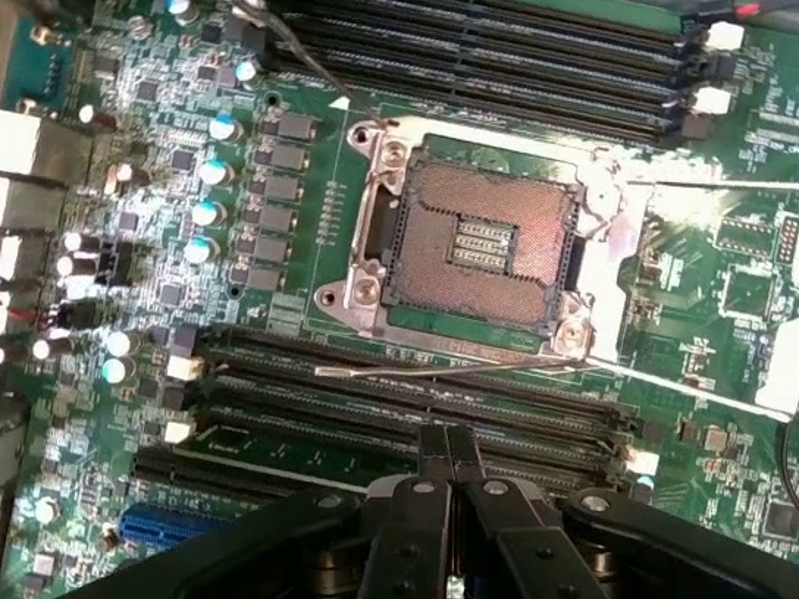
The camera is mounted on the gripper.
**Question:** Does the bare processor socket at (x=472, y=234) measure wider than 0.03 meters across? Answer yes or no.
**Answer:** Yes

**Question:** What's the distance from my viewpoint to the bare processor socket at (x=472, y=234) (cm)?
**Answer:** 19.4 centimeters

